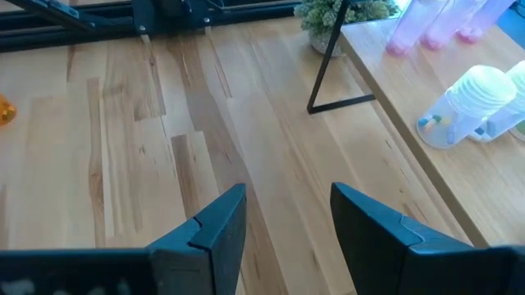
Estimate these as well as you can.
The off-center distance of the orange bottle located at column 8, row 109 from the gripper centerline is 35 centimetres to the left.
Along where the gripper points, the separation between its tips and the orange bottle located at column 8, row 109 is 25 centimetres.
